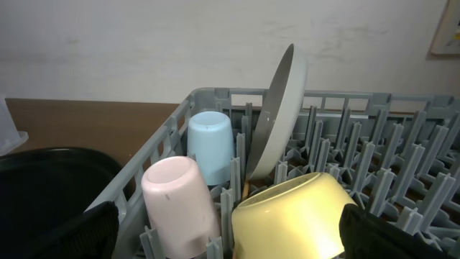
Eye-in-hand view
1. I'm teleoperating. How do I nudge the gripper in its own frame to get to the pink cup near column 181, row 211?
1.7 in left; 3.5 in down; 3.6 in forward
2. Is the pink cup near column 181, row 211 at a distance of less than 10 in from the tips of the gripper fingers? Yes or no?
Yes
